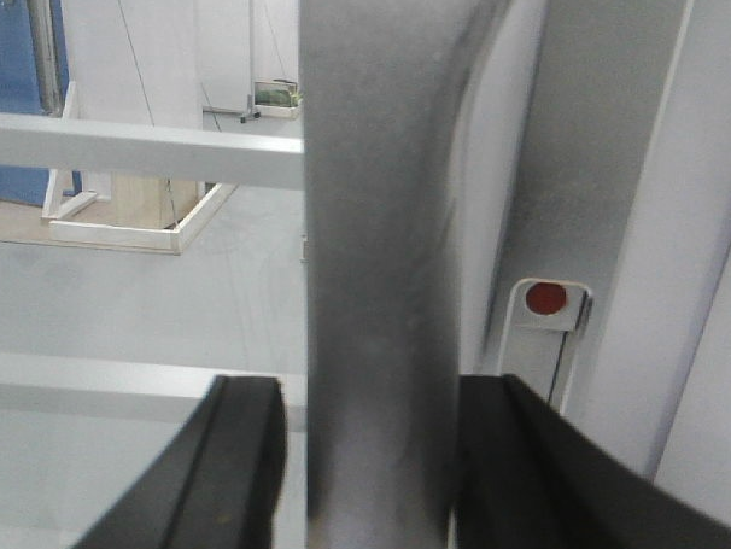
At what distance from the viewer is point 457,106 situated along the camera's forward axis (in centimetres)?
7.2

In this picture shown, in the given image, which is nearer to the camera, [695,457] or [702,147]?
[702,147]

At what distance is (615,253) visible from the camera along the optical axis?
9.21 inches

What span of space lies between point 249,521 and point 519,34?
204 mm

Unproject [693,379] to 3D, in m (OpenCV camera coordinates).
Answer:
(0.134, 0.043, 0.247)

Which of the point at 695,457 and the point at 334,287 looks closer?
the point at 334,287

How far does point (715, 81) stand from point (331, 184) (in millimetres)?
198

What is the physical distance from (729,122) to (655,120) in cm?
2.6

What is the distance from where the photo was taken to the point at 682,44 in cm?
20.5

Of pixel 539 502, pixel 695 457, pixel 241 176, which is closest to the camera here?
pixel 539 502

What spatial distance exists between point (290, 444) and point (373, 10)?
0.257 meters

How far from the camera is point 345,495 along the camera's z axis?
9.3 cm

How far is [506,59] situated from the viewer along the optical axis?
0.735 ft

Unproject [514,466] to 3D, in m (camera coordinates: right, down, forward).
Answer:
(0.021, 0.027, 0.084)

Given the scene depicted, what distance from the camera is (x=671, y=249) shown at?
230 millimetres

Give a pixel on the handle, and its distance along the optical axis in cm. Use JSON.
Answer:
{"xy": [379, 291], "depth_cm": 8.1}

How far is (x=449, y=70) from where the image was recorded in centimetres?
7.0

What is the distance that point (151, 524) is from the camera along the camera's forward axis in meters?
0.071
